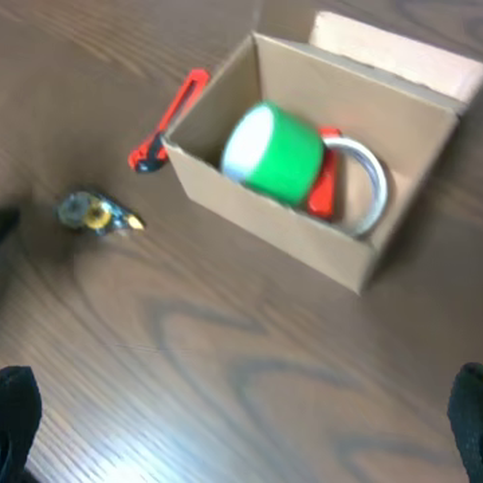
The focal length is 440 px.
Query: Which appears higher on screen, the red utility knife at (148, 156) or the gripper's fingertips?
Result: The red utility knife at (148, 156) is higher in the frame.
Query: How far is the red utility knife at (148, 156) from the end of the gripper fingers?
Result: 15.6 in away.
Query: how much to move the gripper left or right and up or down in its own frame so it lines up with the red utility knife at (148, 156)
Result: Move 4.0 in to the left and 1.6 in down.
